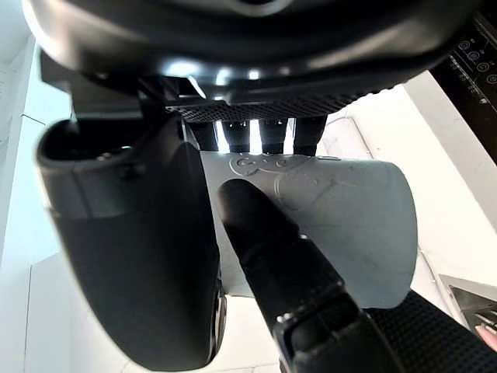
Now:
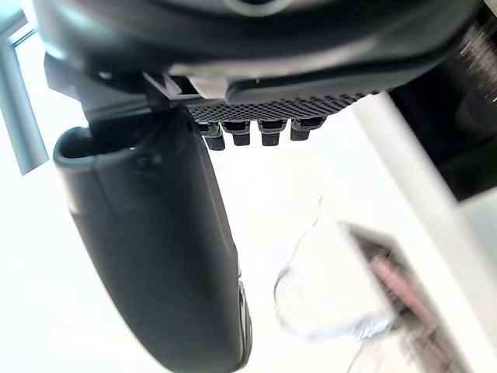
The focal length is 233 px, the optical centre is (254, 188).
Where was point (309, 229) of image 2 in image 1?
hidden
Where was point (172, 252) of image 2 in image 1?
on the gripper
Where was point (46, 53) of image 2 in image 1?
on the gripper
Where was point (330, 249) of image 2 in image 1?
hidden
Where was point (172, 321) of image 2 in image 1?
on the gripper
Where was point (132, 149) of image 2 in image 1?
on the gripper
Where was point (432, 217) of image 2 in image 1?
out of view
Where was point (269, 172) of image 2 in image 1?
hidden
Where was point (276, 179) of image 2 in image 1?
hidden
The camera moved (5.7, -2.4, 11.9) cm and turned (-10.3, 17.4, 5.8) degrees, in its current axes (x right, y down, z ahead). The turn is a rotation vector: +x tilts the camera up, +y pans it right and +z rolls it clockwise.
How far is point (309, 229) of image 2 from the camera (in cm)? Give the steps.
Same point in image 1: hidden, so can't triangulate
Depth by eye ≈ 80.3 cm
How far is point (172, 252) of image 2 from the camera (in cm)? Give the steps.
Same point in image 1: it moves with the camera, so can't triangulate
Depth by eye ≈ 5.6 cm
